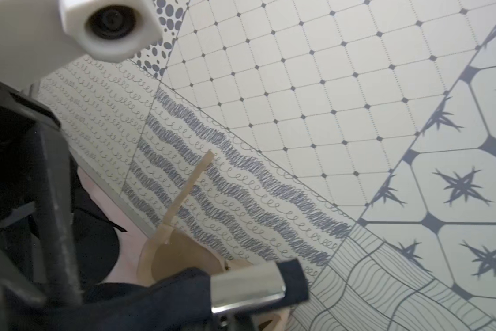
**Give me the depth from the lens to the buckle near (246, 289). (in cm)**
7.5 cm

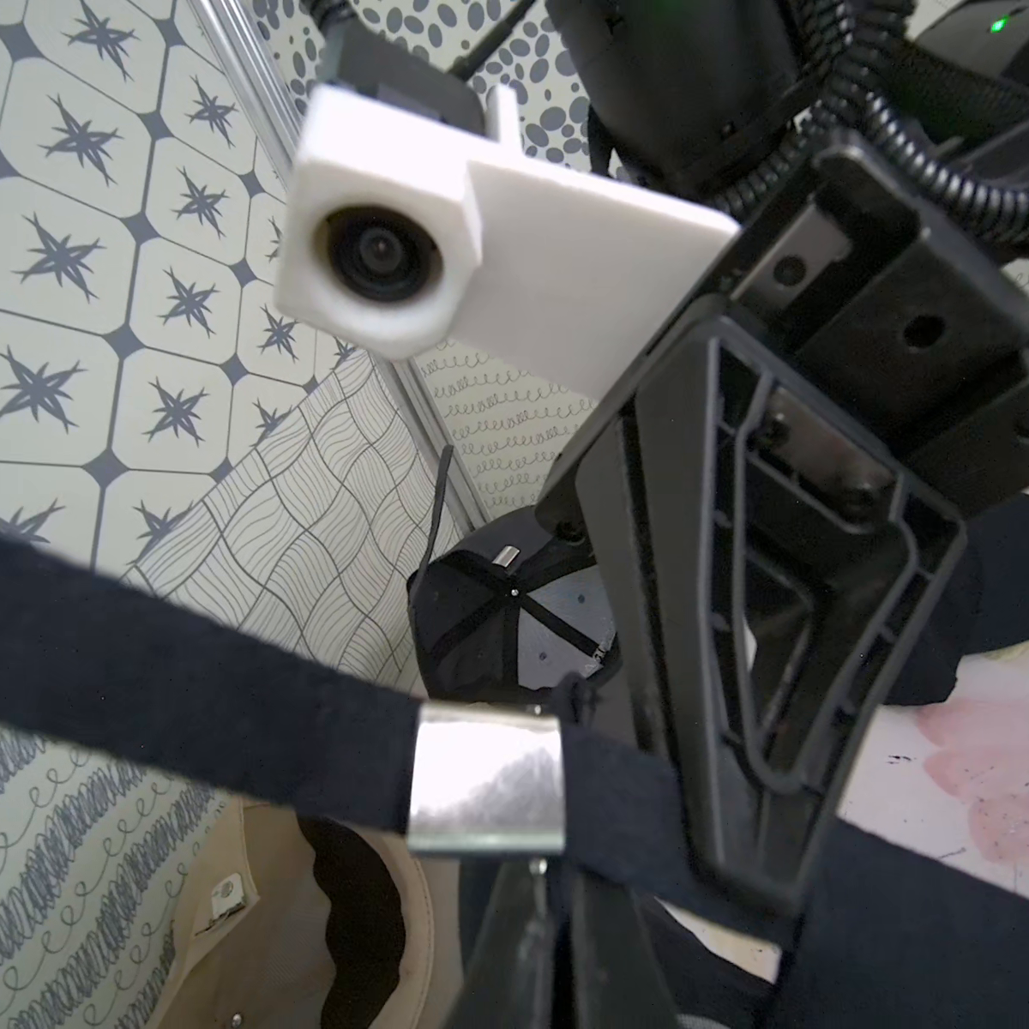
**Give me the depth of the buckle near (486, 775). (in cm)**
7.3 cm

